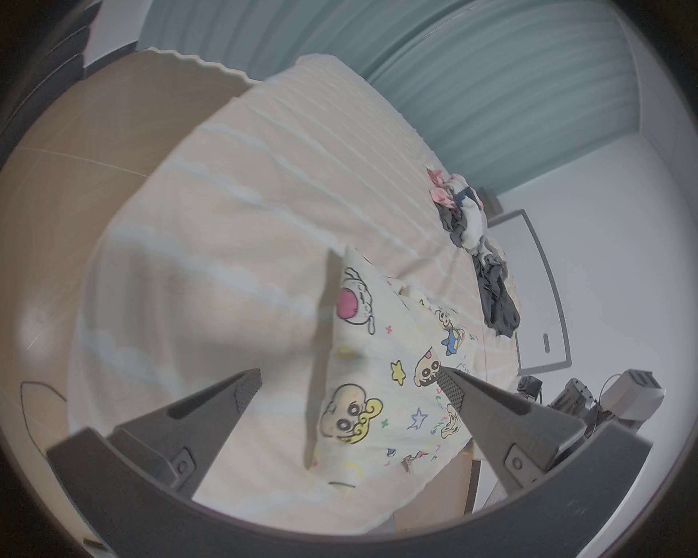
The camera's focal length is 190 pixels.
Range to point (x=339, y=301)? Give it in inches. 5.9 inches
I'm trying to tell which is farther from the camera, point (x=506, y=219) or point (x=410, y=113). Point (x=506, y=219)
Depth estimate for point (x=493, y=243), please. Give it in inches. 46.9 inches
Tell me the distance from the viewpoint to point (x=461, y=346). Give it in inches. 9.6 inches
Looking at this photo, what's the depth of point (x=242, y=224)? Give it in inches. 5.6 inches
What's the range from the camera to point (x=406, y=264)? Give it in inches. 11.4 inches
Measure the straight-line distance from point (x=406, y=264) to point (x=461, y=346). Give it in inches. 5.9 inches
